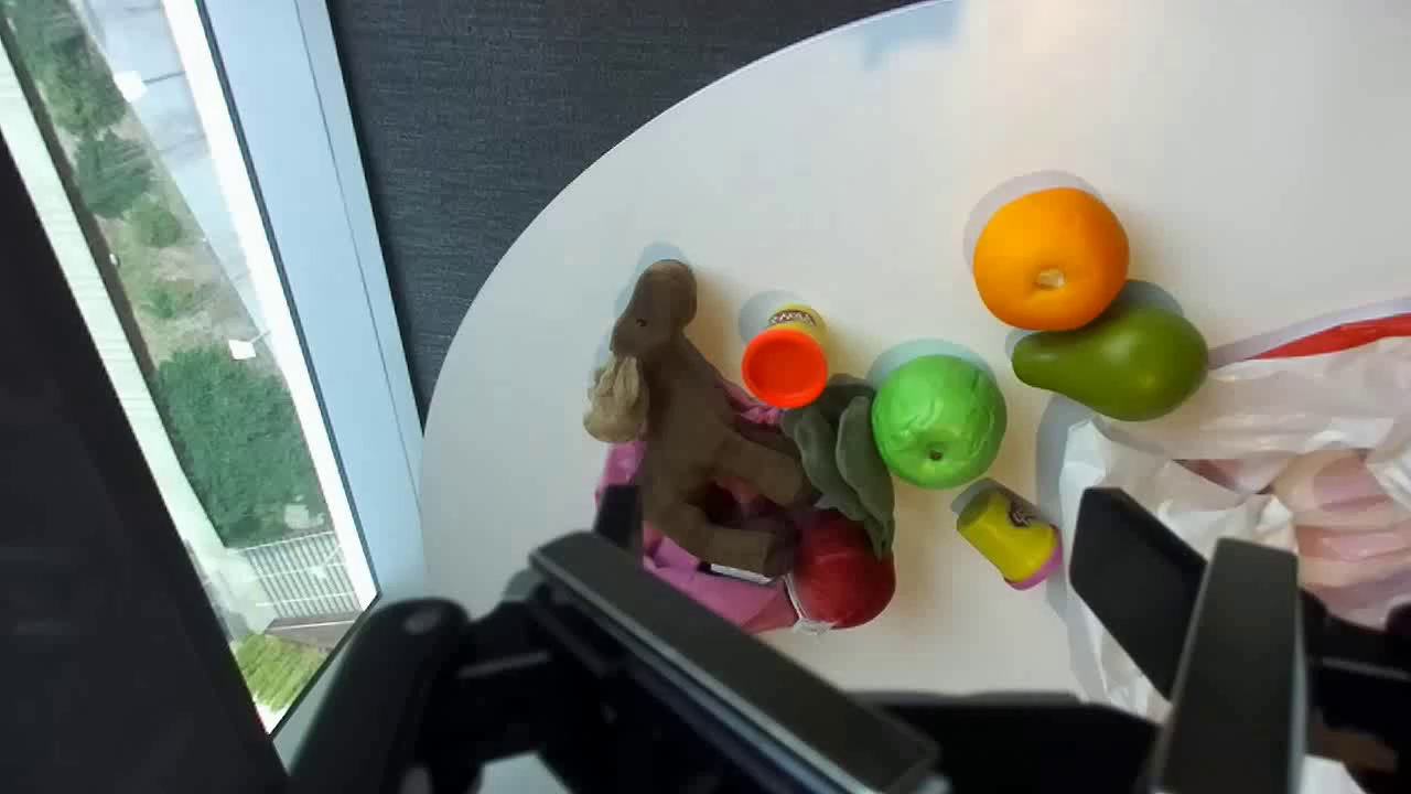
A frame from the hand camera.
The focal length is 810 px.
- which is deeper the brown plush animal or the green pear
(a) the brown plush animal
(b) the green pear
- (a) the brown plush animal
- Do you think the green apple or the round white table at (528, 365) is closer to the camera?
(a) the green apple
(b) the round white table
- (a) the green apple
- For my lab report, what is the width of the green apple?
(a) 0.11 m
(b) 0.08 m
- (b) 0.08 m
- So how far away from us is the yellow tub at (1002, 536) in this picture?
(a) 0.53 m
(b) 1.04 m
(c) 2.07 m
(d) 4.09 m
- (a) 0.53 m
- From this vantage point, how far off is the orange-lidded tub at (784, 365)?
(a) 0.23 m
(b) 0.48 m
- (b) 0.48 m
